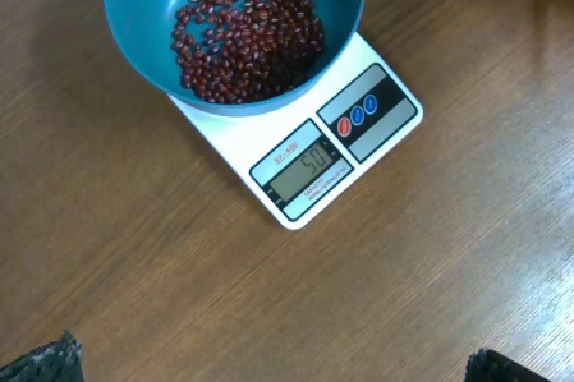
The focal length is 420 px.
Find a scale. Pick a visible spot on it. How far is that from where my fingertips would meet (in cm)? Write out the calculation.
Where the fingertips would meet: at (276, 368), depth ≈ 9.5 cm
Scale: at (301, 150), depth ≈ 33.5 cm
Forward = object depth - fingertip depth = 33.5 - 9.5 = 24.0 cm
Right of the fingertips ≈ 1.7 cm
Down from the fingertips ≈ -9.1 cm
Distance = sqrt(forward^2 + right^2 + down^2) = sqrt(24.0^2 + 1.7^2 + (-9.1)^2) = 25.7 cm
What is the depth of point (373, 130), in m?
0.340
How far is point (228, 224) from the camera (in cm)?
34.9
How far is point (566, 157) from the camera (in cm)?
35.3
